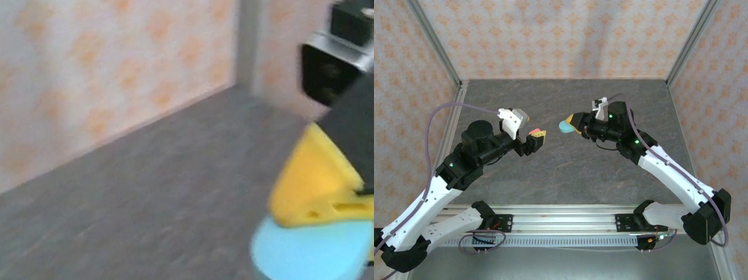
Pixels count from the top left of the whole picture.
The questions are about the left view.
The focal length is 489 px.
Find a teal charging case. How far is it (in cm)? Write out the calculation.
Location: (310, 265)
Edges: (253, 265), (363, 270)
Apparent size = √((363 - 253)² + (270 - 265)²) = 110 px
True size ≈ 4.4 cm
Depth = focal length · true size / apparent size = 489 · 4.4 / 110 = 19.6 cm
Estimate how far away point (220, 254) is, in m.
0.616
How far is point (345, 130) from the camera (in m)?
0.188
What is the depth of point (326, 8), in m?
0.814
